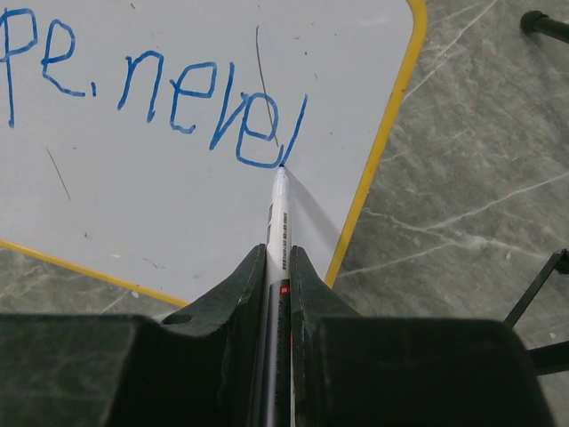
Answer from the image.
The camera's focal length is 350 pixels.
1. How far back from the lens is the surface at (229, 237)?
The depth is 18.8cm.
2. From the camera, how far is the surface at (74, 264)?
Its depth is about 21.5cm.
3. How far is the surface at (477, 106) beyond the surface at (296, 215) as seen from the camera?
Looks like 17.5cm.
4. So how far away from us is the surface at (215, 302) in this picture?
I'd say 8.9cm.
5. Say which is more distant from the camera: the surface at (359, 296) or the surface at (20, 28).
The surface at (359, 296) sits farther back.
